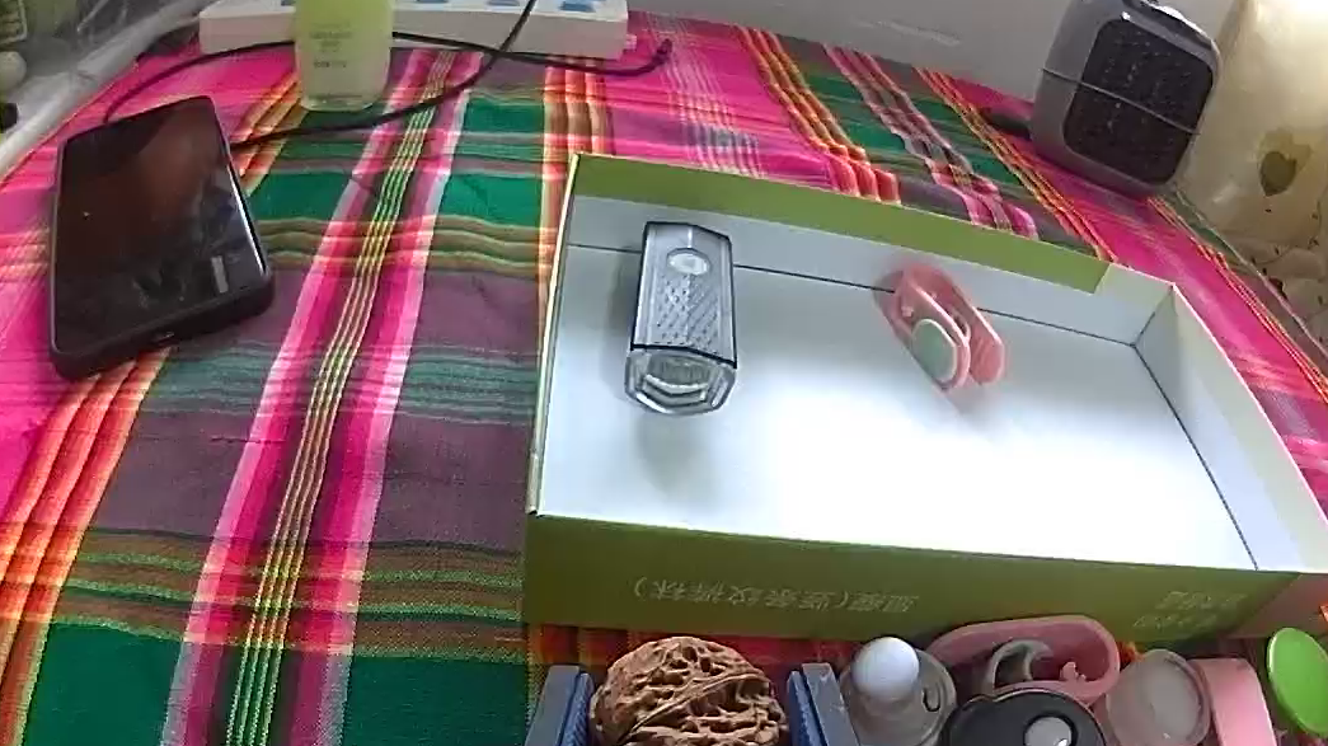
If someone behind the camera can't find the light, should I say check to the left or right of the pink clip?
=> Left.
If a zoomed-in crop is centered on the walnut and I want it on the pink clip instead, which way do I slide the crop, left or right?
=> Right.
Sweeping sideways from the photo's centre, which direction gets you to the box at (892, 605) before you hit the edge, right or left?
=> Right.
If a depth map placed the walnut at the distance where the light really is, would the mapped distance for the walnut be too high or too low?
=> Too high.
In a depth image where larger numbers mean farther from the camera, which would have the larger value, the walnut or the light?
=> The light.
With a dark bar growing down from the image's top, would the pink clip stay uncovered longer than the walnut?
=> No.
